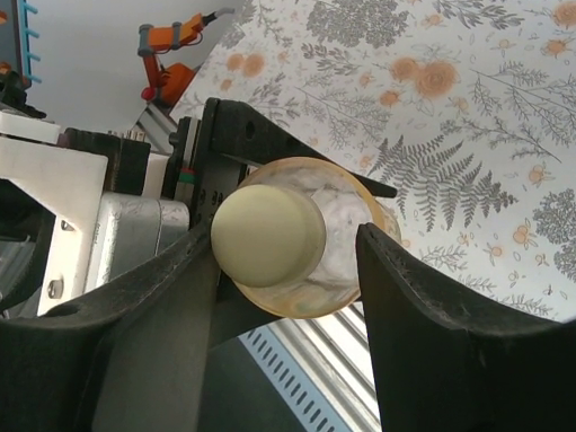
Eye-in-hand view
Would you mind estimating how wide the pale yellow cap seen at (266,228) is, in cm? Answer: Looks like 3.3 cm.
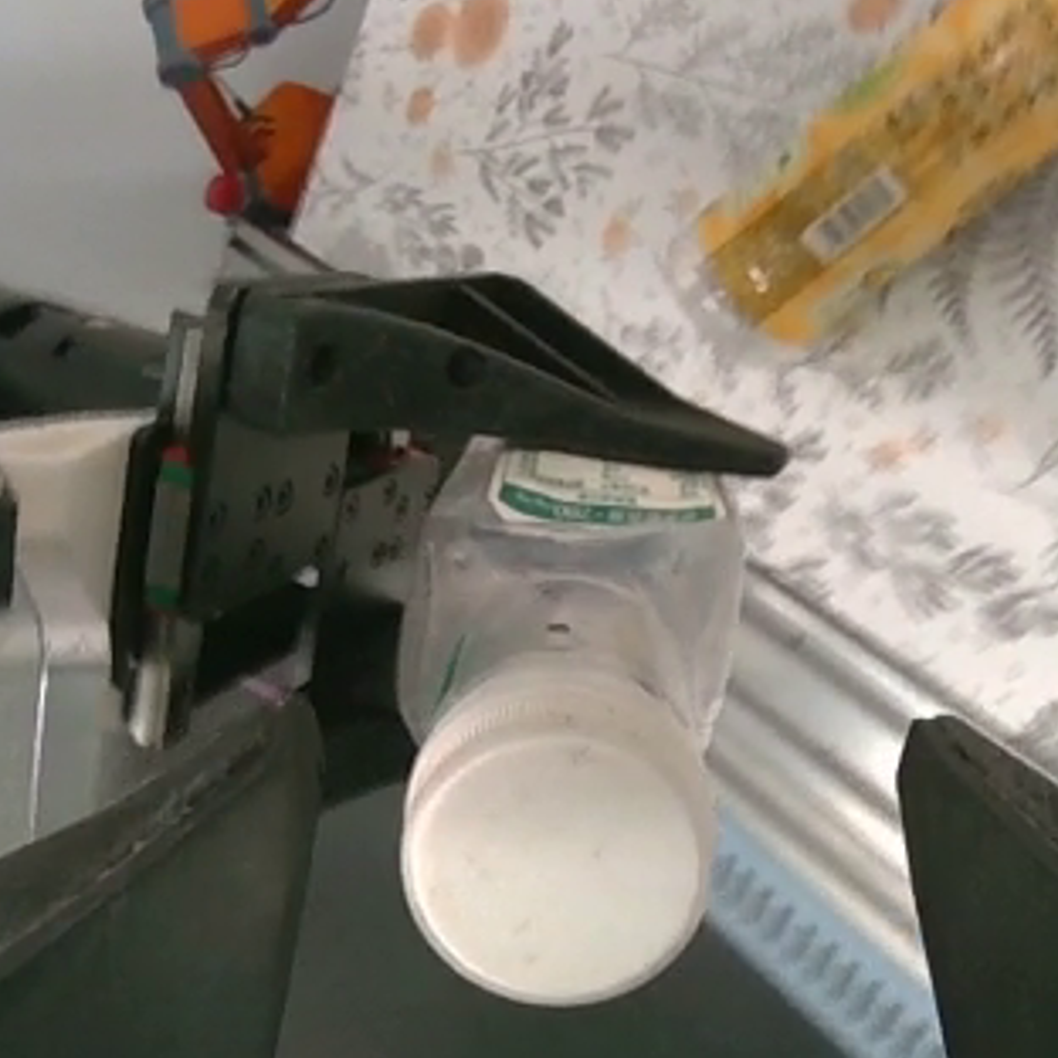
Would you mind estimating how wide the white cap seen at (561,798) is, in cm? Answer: Looks like 4.1 cm.
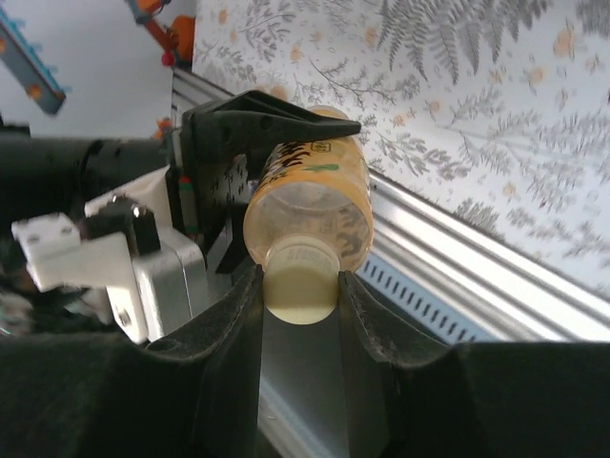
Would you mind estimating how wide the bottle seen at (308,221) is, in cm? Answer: Looks like 6.1 cm.
